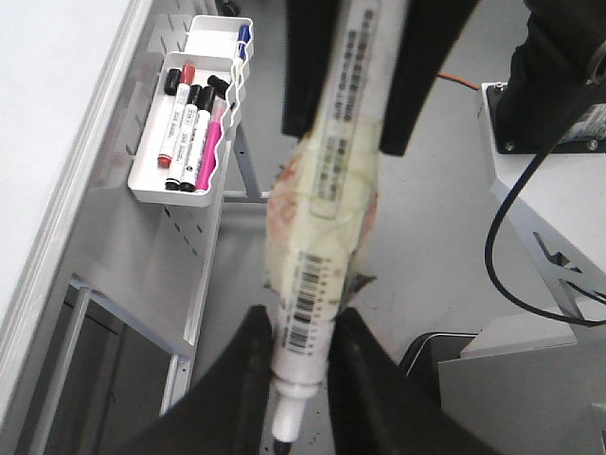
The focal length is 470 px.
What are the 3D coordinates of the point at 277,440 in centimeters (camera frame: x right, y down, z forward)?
(-0.6, 5.4, 11.1)

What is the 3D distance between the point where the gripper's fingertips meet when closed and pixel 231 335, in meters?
1.010

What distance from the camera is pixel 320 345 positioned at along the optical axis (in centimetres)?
10.3

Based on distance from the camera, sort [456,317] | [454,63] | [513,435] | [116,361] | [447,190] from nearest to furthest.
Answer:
[513,435] < [116,361] < [456,317] < [447,190] < [454,63]

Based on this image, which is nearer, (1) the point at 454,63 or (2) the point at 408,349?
(2) the point at 408,349

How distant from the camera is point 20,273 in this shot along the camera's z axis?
11.05 inches

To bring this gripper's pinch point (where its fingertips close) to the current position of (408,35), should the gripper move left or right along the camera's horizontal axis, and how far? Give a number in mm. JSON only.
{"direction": "right", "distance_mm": 21}

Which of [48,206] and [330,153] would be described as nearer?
[330,153]

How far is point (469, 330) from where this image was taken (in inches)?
41.90

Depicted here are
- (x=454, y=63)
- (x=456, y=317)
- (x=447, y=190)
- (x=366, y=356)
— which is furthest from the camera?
(x=454, y=63)

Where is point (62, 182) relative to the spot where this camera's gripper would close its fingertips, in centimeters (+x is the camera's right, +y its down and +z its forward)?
(-16.0, -5.0, 19.8)

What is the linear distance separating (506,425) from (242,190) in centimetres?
78.1

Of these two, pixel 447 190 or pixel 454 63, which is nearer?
pixel 447 190

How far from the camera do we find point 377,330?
1073mm

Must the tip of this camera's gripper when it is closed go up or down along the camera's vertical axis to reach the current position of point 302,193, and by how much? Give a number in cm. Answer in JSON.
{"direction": "up", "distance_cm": 3.6}

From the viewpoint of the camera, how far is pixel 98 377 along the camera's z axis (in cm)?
92.8

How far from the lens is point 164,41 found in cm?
55.7

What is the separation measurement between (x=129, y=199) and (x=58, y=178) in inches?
6.54

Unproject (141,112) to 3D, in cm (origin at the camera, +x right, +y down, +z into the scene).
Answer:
(-17.4, -10.3, 50.4)

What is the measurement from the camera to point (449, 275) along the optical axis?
44.57 inches

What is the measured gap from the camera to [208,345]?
42.06 inches

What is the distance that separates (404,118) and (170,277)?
0.542 m

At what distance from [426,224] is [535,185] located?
2.608 feet

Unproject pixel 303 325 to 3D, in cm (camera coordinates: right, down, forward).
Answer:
(0.0, 2.5, 10.2)

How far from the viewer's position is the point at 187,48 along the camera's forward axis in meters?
0.624

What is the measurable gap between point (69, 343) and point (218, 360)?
345 mm

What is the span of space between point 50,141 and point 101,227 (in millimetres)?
120
